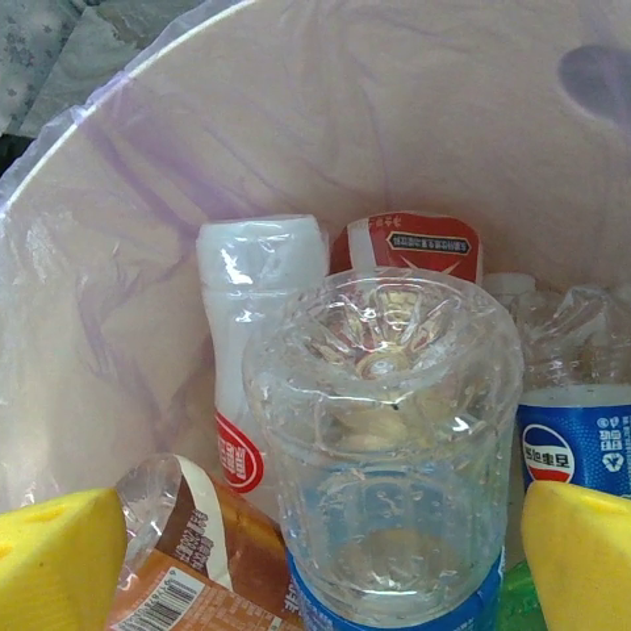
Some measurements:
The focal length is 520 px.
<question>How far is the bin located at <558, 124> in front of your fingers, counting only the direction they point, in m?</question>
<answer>about 0.115 m</answer>
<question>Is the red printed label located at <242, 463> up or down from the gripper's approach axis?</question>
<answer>down</answer>
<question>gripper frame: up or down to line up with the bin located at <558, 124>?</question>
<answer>up</answer>
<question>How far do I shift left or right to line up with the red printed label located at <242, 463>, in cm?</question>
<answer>left: 3.3 cm</answer>
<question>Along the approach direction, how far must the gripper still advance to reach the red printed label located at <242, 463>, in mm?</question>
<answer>about 99 mm</answer>
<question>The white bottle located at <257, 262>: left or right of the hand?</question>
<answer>left</answer>
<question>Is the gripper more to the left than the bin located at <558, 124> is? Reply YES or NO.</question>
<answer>YES</answer>
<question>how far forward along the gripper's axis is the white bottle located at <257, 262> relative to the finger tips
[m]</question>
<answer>about 0.125 m</answer>
